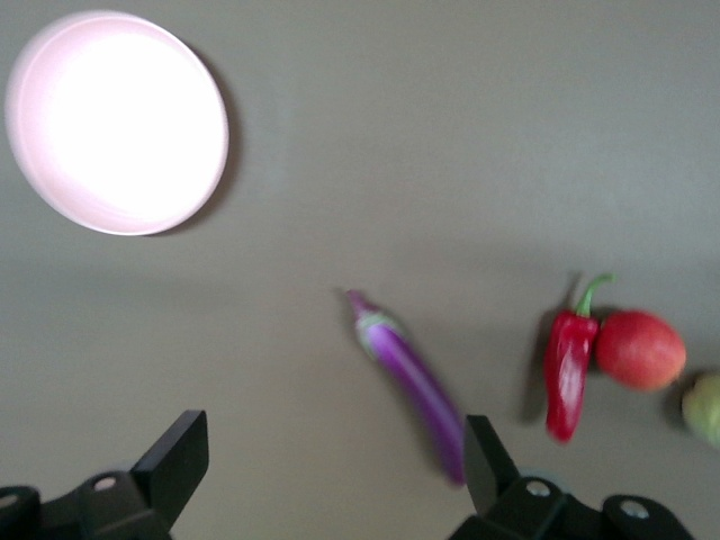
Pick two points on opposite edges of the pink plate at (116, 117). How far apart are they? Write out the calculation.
Physical span ≈ 19.6 cm
Edges: (43, 196), (189, 50)
Apparent span = √((189 - 43)² + (196 - 50)²) = 206 px
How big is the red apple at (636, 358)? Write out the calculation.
Physical span ≈ 7.3 cm
Edges: (624, 383), (658, 316)
Apparent span = √((658 - 624)² + (383 - 316)²) = 75 px
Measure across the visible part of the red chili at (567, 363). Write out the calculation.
Physical span ≈ 15.1 cm
Edges: (550, 433), (585, 291)
Apparent span = √((585 - 550)² + (433 - 291)²) = 146 px
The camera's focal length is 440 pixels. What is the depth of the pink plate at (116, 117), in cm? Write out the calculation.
Distance = focal length · physical span / apparent span = 440 · 19.6 / 206 = 41.9 cm
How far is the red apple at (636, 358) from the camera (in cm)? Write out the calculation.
Distance = focal length · physical span / apparent span = 440 · 7.3 / 75 = 42.8 cm
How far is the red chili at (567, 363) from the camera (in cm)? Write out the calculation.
Distance = focal length · physical span / apparent span = 440 · 15.1 / 146 = 45.5 cm
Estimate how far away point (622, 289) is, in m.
0.46
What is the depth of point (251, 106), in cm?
42.1
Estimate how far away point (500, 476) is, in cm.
11.4
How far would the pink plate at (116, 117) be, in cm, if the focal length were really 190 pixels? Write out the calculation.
Distance = focal length · physical span / apparent span = 190 · 19.6 / 206 = 18.1 cm
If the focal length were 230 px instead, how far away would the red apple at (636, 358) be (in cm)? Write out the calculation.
Distance = focal length · physical span / apparent span = 230 · 7.3 / 75 = 22.4 cm
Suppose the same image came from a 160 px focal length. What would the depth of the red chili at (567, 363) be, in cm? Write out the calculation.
Distance = focal length · physical span / apparent span = 160 · 15.1 / 146 = 16.5 cm
